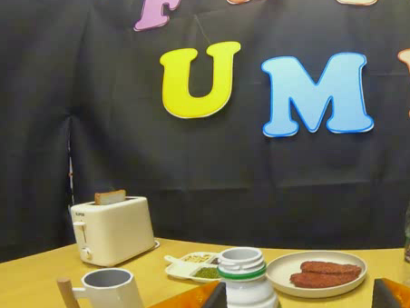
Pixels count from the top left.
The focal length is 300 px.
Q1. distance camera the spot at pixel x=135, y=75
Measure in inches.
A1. ~47.4 inches

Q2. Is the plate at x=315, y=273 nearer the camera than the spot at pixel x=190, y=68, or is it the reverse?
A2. The plate at x=315, y=273

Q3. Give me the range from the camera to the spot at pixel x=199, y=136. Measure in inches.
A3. ~40.5 inches

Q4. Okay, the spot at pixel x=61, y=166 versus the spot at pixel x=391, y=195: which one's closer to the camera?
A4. The spot at pixel x=391, y=195

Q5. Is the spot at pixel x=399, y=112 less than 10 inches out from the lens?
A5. Nope

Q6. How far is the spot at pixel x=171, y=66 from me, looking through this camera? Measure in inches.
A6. ~44.3 inches

